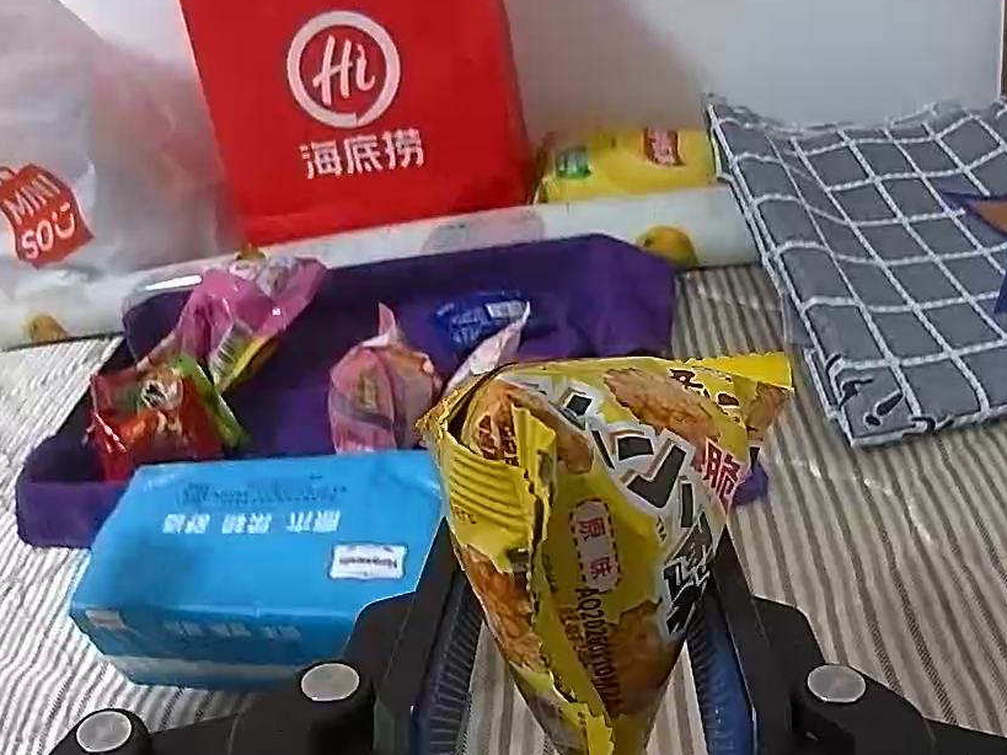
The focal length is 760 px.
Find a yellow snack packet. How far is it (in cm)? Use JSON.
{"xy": [592, 478], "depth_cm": 8.3}
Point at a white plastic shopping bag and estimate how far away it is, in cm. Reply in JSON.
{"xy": [65, 151], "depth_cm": 45.7}
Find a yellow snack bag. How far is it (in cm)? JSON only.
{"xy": [646, 156], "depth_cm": 56.6}
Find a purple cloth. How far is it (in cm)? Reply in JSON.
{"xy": [599, 295], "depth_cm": 44.4}
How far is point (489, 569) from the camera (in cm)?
8.3
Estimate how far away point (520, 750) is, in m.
0.240
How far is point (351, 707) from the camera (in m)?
0.072
